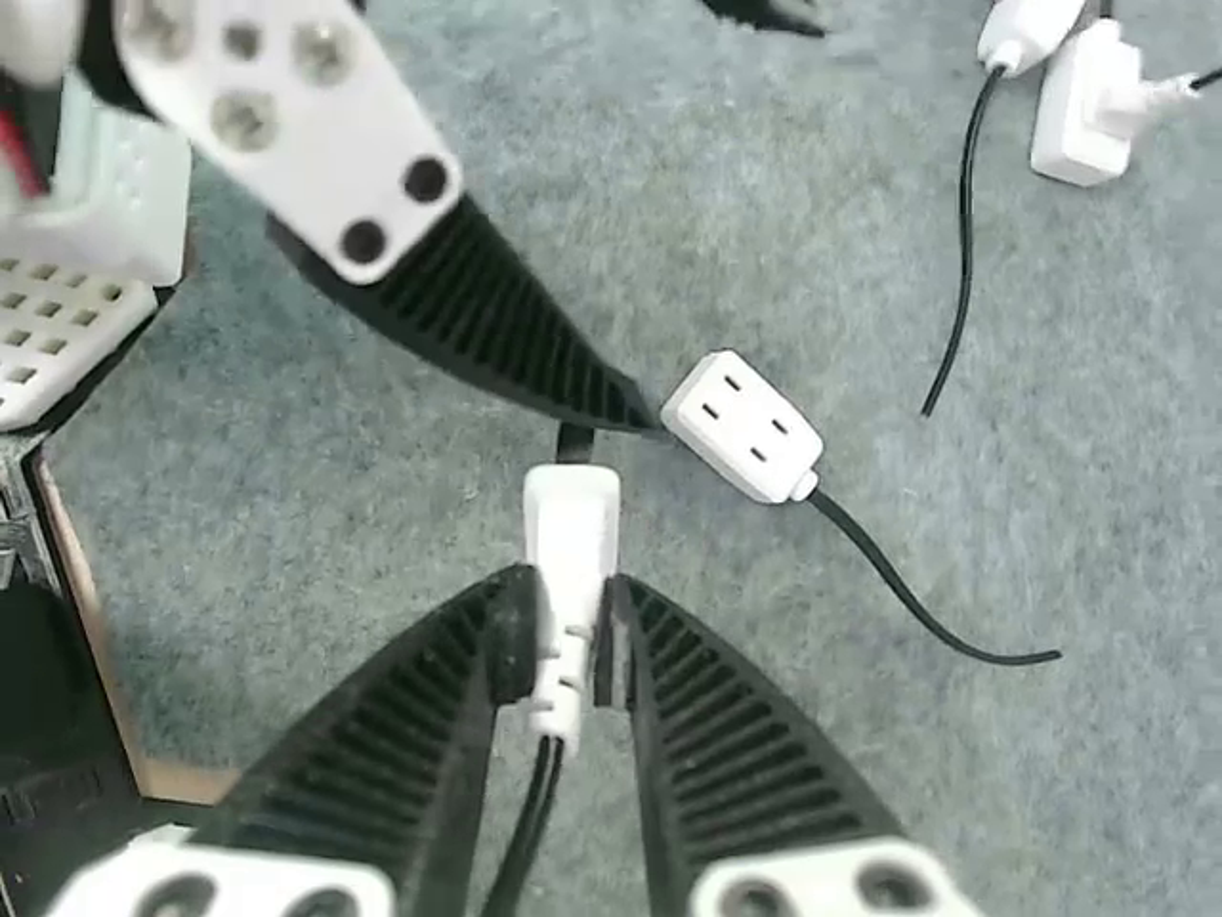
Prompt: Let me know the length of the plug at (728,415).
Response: From one end to the other, the plug at (728,415) is roughly 5.9 centimetres.

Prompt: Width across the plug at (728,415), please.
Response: Measured across, the plug at (728,415) comes to 3.2 centimetres.

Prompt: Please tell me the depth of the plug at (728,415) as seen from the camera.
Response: The camera is separated from the plug at (728,415) by 27.9 centimetres.

